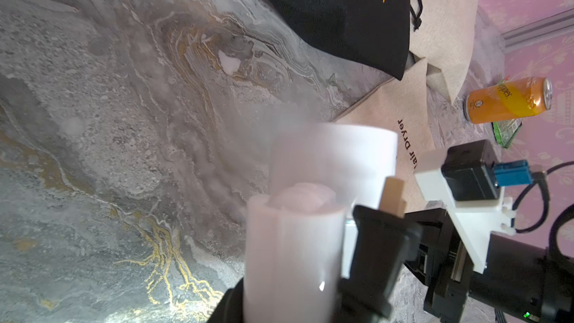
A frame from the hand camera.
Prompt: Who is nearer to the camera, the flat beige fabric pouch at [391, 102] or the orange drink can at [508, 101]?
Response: The flat beige fabric pouch.

